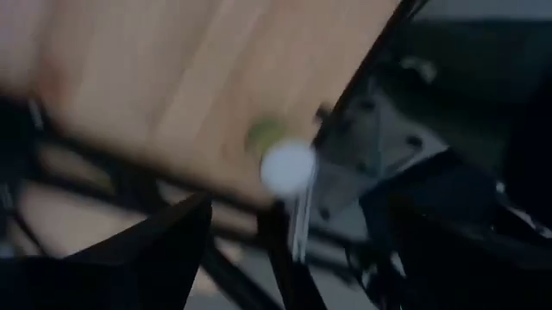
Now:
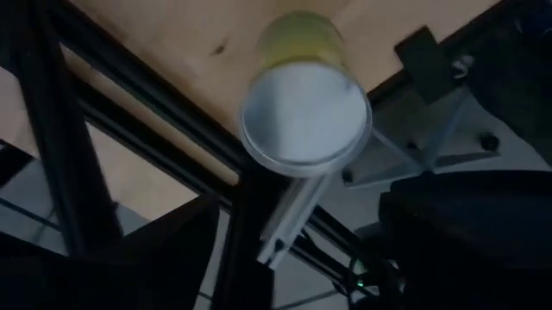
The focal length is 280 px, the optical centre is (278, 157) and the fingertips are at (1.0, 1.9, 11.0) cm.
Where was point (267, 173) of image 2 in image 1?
[273, 214]
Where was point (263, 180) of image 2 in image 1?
[274, 219]
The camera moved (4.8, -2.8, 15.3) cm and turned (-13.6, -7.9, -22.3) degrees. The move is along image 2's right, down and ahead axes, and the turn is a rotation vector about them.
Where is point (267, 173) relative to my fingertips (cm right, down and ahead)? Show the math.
Same point in image 1: (273, 214)
Lens distortion: small
Corrected for the turn = (273, 214) rotated by (13.6, 7.9, 22.3) degrees = (302, 150)
Parallax in x = 302 - 267 = 35 px
Pixels from centre = 302 - 278 = 24 px
Depth = (focal length * move right - pixels from centre * move ahead) / parallax = (280 * 4.8 - 24 * 15.3) / 35 = (1344 - 367.2) / 35 = 976.8 / 35 = 27.9 cm
Right of the camera = (x - centre x) * depth / focal length = (267 - 278) * 27.9 / 280 = -1.1 cm
Down from the camera = (y - centre y) * depth / focal length = (173 - 157) * 27.9 / 280 = 1.6 cm
Offset = (right, down, depth) - fingertips = (-1.1, 1.6, 27.9) - (1.0, 1.9, 11.0) = (-2.1, -0.3, 16.9) cm
Between the fingers? no
